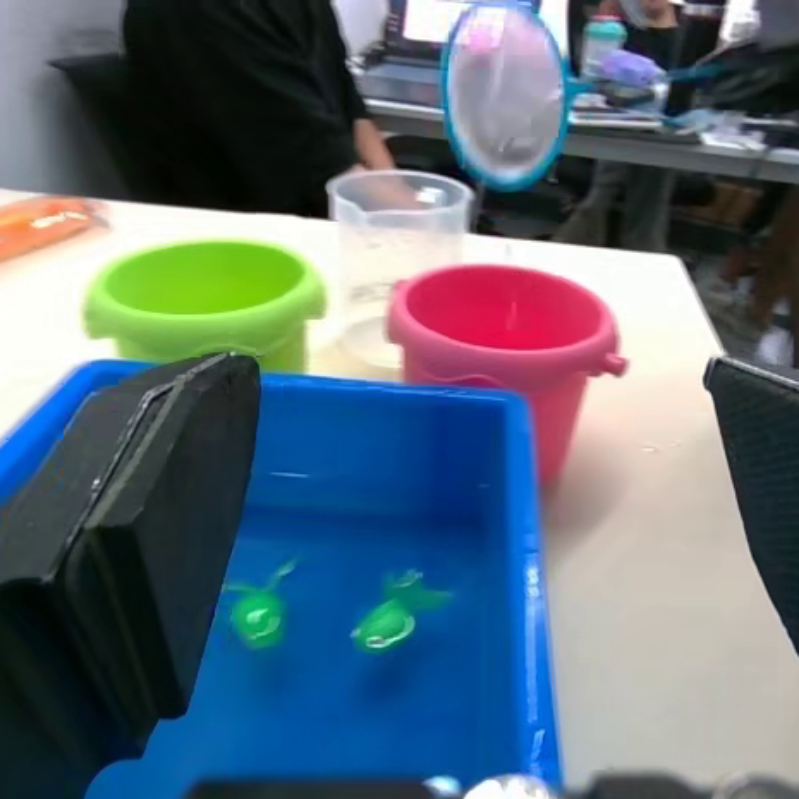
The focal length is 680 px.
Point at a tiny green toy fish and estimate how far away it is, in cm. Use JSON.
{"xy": [389, 626], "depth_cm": 25.3}
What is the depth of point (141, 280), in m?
0.37
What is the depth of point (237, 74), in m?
0.88
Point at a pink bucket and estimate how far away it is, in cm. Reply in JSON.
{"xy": [530, 334], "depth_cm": 39.8}
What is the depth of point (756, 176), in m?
1.16
